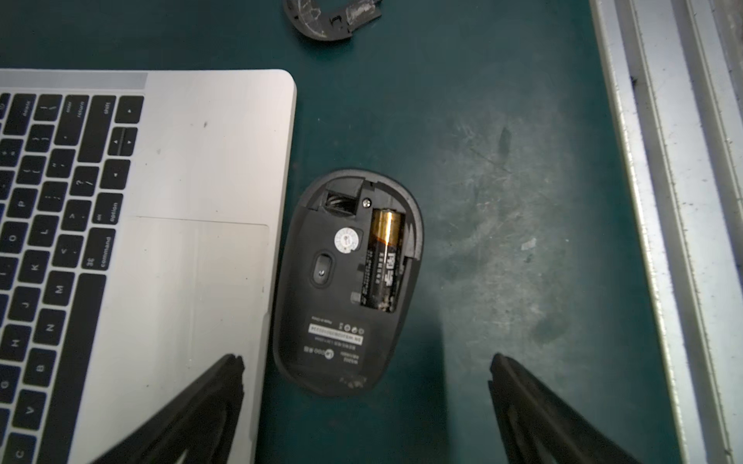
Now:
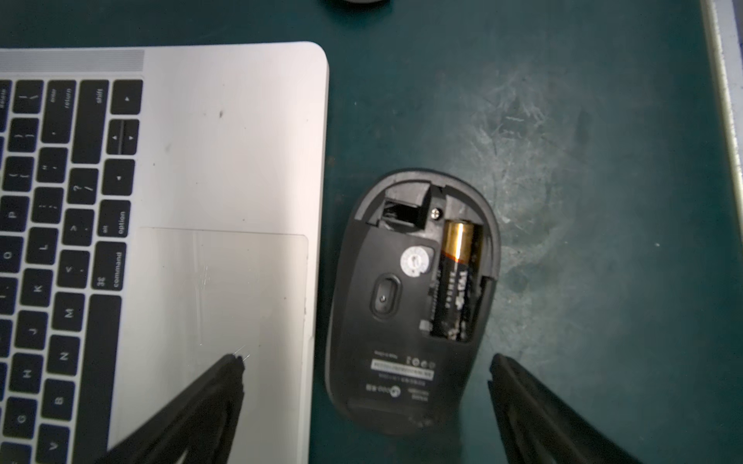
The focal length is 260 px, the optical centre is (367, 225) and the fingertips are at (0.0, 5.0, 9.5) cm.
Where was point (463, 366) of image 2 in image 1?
[389, 334]
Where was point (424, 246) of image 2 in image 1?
[355, 228]
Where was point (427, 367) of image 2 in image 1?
[356, 332]
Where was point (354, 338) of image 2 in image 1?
[294, 304]
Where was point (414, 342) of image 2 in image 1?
[346, 310]
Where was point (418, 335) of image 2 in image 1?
[349, 304]
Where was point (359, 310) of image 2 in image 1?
[298, 280]
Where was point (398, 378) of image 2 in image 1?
[332, 342]
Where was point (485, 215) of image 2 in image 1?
[410, 206]
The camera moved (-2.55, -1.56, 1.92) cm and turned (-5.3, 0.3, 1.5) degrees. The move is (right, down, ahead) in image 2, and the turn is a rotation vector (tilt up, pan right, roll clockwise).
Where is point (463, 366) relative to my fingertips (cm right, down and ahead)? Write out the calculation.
In image 1: (389, 334)
Lens distortion: small
With the camera's turn undone = (389, 334) rotated by (5.3, -0.3, -1.5) degrees = (389, 306)
Shift in x = 389 - 463 = -74 px
Pixels from centre = 389 - 367 = 22 px
Depth = (focal length * move right - pixels from centre * move ahead) / shift = (260 * (-2.55) - 22 * 1.92) / (-74) = (-663 - 42.24) / (-74) = -705.24 / (-74) = 9.5 cm
Right of the camera ~ 3.5 cm
Down from the camera ~ 4.9 cm
Offset = (right, down, depth) - fingertips = (3.5, 4.9, 9.5) - (0.0, 5.0, 9.5) = (3.5, -0.1, 0.0) cm
Would the fingertips close on that exact spot? maybe
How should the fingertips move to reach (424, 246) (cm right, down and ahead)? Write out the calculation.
In image 1: (355, 228)
Lens distortion: small
With the camera's turn undone = (355, 228) rotated by (5.3, -0.3, -1.5) degrees = (353, 204)
Shift in x = 353 - 424 = -71 px
Pixels from centre = 353 - 367 = -14 px
Depth = (focal length * move right - pixels from centre * move ahead) / shift = (260 * (-2.55) - (-14) * 1.92) / (-71) = (-663 - (-26.88)) / (-71) = -636.12 / (-71) = 9.0 cm
Right of the camera = (x - centre x) * depth / focal length = (424 - 367) * 9.0 / 260 = 2.0 cm
Down from the camera = (y - centre y) * depth / focal length = (246 - 225) * 9.0 / 260 = 0.7 cm
Offset = (right, down, depth) - fingertips = (2.0, 0.7, 9.0) - (0.0, 5.0, 9.5) = (2.0, -4.3, -0.5) cm
Would the fingertips close on that exact spot? no
